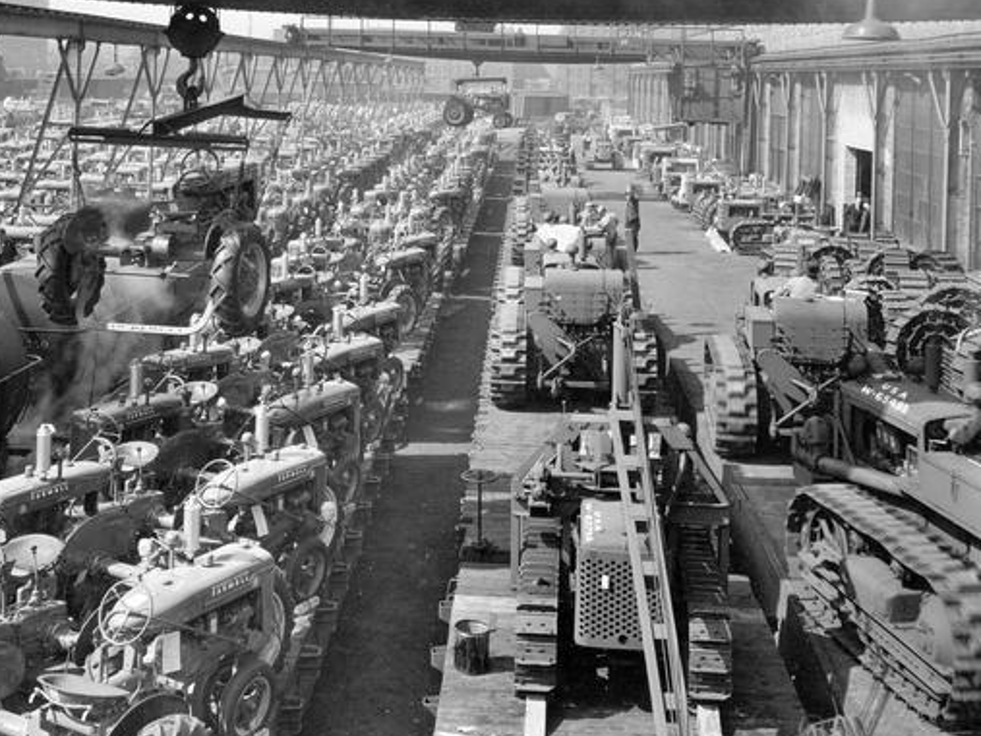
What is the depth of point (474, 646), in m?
9.328
